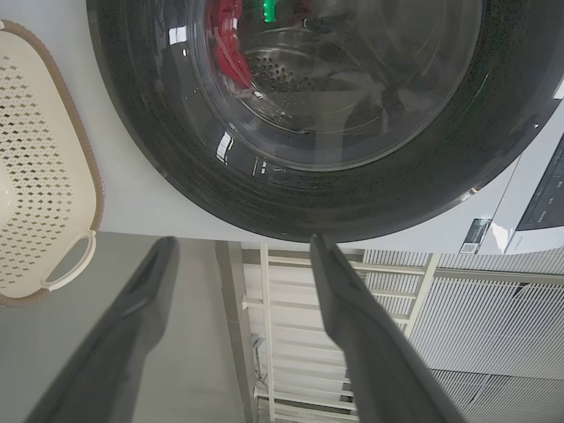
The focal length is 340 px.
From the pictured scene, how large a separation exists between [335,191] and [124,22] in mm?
308

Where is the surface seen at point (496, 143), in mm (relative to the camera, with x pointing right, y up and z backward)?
(224, 72, -370)

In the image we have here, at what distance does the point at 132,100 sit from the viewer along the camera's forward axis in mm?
361

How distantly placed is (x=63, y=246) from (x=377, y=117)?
0.45 meters

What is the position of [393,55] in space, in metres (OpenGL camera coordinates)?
(0.132, 0.185, -0.401)

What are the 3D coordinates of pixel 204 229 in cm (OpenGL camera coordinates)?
(-12.5, -2.9, -53.6)

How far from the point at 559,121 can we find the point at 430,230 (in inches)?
7.73

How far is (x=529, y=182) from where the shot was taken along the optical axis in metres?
0.45

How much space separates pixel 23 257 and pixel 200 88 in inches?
12.67

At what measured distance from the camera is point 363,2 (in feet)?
1.26

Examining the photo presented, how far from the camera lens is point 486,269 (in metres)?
1.76

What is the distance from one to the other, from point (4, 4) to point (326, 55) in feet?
1.32

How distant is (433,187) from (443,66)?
135 millimetres

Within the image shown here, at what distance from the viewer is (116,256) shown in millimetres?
794

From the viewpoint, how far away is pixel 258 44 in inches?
16.77

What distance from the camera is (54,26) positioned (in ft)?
1.16

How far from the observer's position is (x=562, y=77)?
0.33 metres

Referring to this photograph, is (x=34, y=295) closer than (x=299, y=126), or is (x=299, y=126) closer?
(x=34, y=295)

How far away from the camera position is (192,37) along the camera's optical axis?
38.2cm

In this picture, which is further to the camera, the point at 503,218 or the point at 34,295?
the point at 503,218
